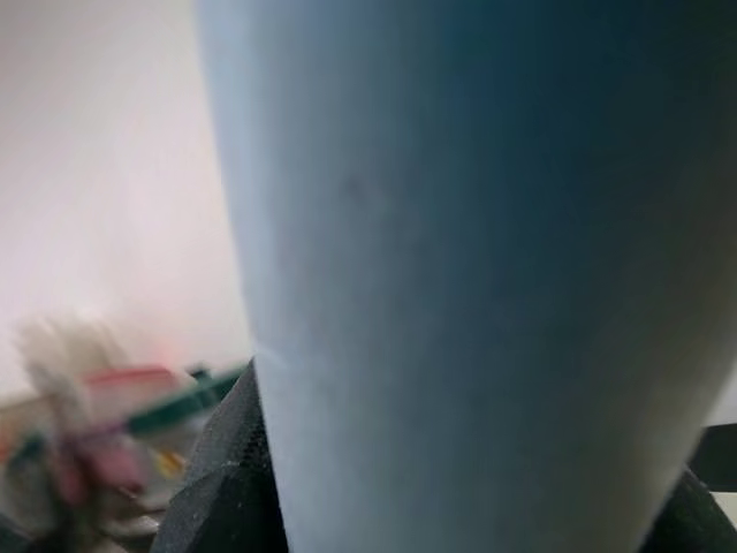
**Question:** What's the range from the camera to the spot at pixel (717, 99) in cm? Number only.
**Answer:** 3.9

**Question:** For this image, determine the depth of the spot at pixel (483, 361). (in cm) Number only.
**Answer:** 4.3

**Question:** Tell me how far it is between the spot at pixel (402, 143) and the spot at pixel (717, 99). (in cm) Number only.
**Answer:** 2.6

